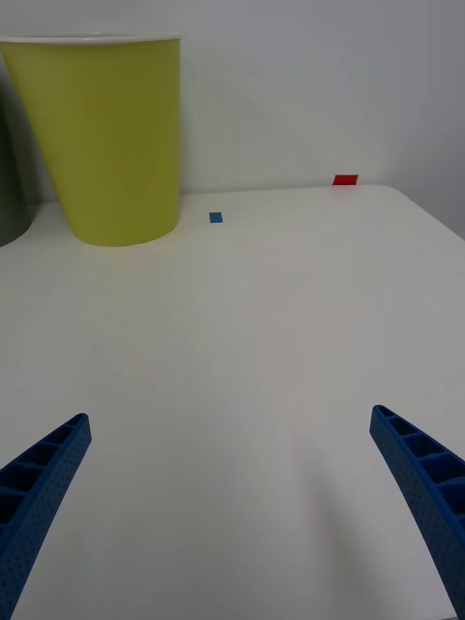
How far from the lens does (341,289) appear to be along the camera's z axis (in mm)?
425

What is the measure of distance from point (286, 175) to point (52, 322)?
0.465 metres

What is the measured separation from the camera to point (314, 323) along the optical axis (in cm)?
37.8

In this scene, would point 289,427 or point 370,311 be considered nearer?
point 289,427

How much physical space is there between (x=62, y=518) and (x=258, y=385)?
0.166m

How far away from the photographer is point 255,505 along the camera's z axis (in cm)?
23.7

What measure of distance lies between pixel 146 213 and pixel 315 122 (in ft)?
1.070

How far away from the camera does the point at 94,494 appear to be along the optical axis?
0.795 ft

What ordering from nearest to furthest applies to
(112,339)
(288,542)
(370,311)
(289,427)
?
1. (288,542)
2. (289,427)
3. (112,339)
4. (370,311)

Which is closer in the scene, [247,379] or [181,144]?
[247,379]

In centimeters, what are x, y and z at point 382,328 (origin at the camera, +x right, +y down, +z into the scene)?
(15.0, 1.6, 37.0)

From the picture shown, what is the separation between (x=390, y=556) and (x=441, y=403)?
132 mm

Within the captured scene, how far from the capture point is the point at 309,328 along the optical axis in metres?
0.371

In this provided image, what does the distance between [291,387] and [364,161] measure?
0.515m

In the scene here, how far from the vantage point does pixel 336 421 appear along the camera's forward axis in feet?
0.937

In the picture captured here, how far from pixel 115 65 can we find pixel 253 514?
16.24 inches

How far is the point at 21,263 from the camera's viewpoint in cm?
47.4

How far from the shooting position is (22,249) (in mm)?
504

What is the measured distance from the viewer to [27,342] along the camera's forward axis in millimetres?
358

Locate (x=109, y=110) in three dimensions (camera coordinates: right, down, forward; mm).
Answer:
(-125, -213, 397)

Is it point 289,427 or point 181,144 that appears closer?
point 289,427

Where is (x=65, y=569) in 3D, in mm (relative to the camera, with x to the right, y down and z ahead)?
(-91, 143, 209)

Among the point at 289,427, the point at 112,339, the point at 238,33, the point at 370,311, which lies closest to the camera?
the point at 289,427
